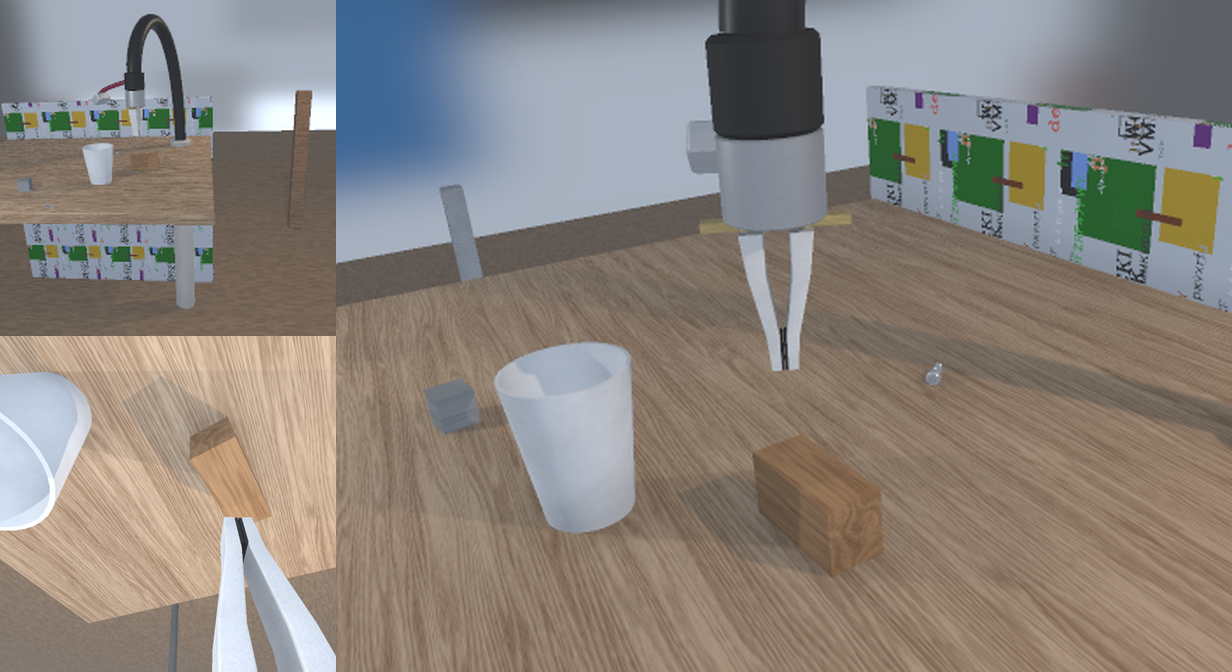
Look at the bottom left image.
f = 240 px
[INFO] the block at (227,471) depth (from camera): 196 mm.
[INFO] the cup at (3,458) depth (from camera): 198 mm.
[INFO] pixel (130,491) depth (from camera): 272 mm.
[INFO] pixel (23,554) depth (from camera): 353 mm.
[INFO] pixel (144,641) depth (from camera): 2332 mm.
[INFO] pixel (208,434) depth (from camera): 208 mm.
